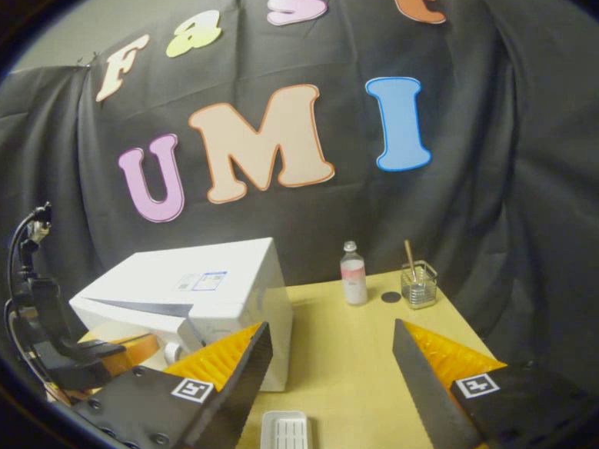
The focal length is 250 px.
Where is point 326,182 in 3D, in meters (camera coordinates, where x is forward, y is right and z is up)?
(0.643, 0.070, 0.125)

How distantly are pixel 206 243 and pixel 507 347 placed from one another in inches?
49.65

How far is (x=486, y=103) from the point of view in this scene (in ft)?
1.624

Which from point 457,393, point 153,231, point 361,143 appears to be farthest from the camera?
point 153,231

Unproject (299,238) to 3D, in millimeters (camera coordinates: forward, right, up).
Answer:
(705, 0, -46)

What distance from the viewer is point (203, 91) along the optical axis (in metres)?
0.580

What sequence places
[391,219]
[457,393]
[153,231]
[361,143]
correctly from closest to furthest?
[457,393], [361,143], [391,219], [153,231]

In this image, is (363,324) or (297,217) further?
(297,217)

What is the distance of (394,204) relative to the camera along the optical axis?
2.146 feet

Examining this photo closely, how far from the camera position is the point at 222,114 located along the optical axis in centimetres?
59.4

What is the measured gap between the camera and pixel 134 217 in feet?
2.418

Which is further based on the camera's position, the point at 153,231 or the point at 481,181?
the point at 153,231

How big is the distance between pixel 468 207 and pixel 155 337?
0.847 m

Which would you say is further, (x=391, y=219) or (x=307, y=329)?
(x=391, y=219)

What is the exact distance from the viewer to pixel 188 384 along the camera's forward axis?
68 millimetres

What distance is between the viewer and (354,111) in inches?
22.32

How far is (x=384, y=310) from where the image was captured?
22.24 inches

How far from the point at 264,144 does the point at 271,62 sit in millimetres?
273

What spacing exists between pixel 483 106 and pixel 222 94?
2.492 ft

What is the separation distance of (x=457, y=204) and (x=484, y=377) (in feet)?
2.358

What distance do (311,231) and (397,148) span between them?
1.155ft

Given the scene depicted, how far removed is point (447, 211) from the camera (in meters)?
0.639

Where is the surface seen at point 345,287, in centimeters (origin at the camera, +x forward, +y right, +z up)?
(60.9, 11.5, -18.5)
